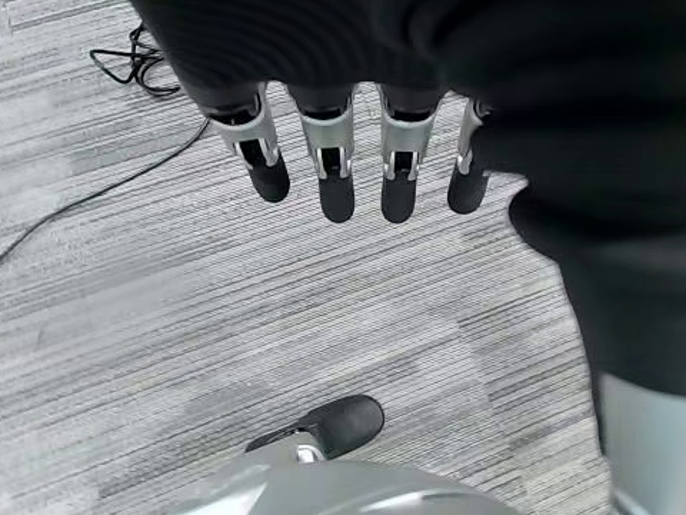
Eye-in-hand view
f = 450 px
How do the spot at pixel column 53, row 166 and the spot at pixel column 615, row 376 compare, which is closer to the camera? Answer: spot at pixel column 615, row 376
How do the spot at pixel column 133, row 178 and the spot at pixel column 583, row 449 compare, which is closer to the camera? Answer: spot at pixel column 583, row 449
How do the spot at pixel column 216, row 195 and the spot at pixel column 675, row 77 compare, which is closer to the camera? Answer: spot at pixel column 675, row 77
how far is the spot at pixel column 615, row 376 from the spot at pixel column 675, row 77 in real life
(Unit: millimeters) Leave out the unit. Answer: 48
